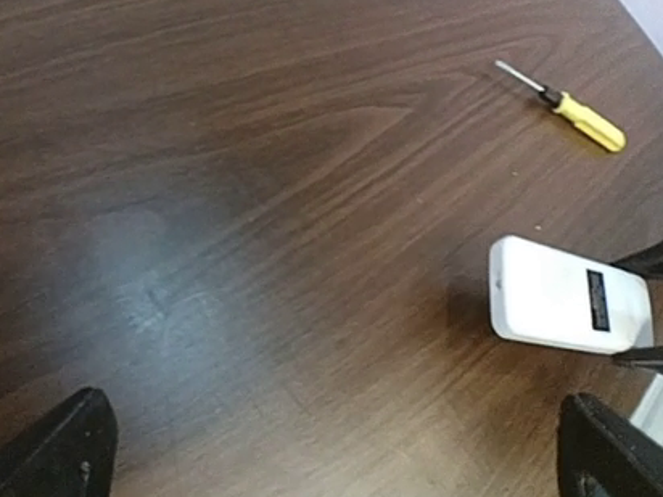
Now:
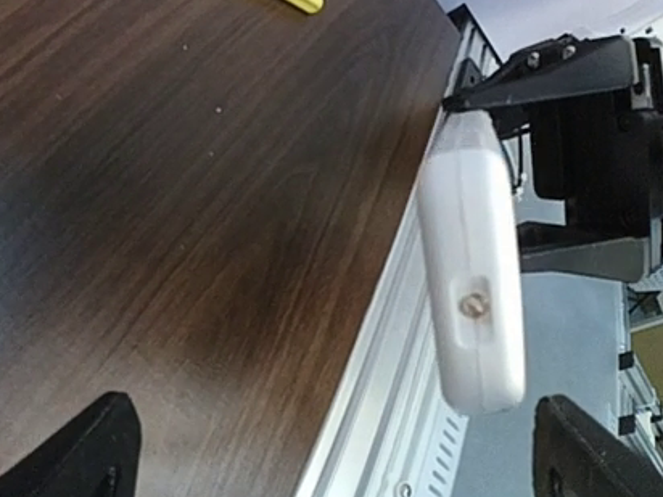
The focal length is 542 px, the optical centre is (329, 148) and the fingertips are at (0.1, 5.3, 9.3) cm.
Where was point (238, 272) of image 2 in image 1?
[539, 361]
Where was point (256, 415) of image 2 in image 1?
[528, 481]
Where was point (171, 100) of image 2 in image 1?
[503, 215]
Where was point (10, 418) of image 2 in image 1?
[344, 432]
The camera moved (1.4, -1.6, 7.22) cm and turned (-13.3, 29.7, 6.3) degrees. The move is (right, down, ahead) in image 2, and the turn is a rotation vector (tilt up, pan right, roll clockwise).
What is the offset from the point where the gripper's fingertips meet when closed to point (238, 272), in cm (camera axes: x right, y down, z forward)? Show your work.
In image 1: (539, 361)
Lens distortion: too large to triangulate
Depth ≈ 27.2 cm
Right of the camera ≈ -4.7 cm
Down from the camera ≈ 6.4 cm
From the fingertips = (right, down, depth) - fingertips = (-4.7, 6.4, 27.2) - (0.1, 5.3, 9.3) = (-4.8, 1.1, 17.9) cm
Would closing now pinch that exact spot? no
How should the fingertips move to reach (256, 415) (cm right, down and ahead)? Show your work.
In image 1: (528, 481)
Lens distortion: too large to triangulate
Depth ≈ 24.2 cm
Right of the camera ≈ -3.6 cm
Down from the camera ≈ 13.1 cm
From the fingertips = (right, down, depth) - fingertips = (-3.6, 13.1, 24.2) - (0.1, 5.3, 9.3) = (-3.7, 7.8, 14.9) cm
Would closing now pinch that exact spot? no
